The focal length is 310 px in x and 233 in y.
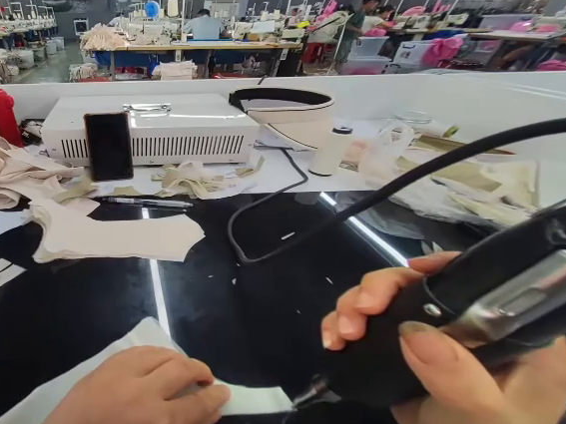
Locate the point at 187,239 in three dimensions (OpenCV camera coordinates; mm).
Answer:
(-114, 49, 400)

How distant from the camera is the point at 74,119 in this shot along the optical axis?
45.3cm

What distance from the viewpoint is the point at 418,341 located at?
16.5 centimetres

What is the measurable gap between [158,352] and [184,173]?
1.224ft

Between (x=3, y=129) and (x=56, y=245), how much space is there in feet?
1.30

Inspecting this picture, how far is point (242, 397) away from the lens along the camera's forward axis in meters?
0.27

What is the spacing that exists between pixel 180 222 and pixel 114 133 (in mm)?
241

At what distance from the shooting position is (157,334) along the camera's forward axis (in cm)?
28.2

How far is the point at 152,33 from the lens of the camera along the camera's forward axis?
7.932ft

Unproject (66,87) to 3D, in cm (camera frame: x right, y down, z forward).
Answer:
(-47.4, -39.6, 58.3)

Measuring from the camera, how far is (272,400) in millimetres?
280

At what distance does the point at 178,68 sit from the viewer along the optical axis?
2375 mm

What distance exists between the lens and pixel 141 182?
0.50 metres

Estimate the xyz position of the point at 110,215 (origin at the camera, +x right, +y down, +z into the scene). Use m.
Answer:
(-0.228, 0.011, 0.395)

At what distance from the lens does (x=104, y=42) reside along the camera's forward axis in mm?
2171

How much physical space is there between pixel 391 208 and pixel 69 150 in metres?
0.56

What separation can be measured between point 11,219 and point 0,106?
12.92 inches
